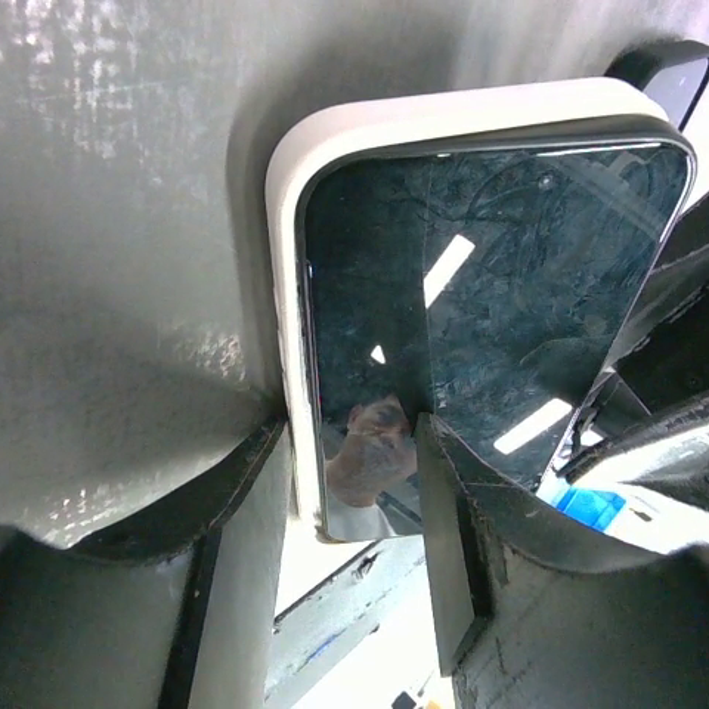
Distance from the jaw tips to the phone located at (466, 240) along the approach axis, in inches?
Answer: 0.2 in
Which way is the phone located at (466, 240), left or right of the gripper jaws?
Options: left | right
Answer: right
